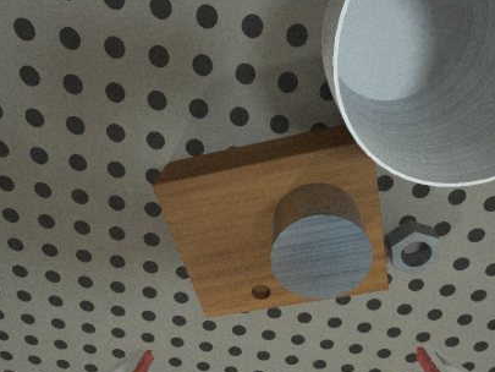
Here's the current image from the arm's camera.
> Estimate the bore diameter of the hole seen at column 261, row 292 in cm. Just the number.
1.0
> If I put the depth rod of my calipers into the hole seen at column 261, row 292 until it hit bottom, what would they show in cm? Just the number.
0.6
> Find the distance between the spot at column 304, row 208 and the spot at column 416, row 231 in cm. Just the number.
8.2
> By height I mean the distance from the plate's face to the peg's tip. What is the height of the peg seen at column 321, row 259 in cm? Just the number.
3.1
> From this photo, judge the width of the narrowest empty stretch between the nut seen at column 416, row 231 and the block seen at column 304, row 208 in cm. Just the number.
0.7
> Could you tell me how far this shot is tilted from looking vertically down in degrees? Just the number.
24
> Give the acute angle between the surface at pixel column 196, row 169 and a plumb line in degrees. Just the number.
0
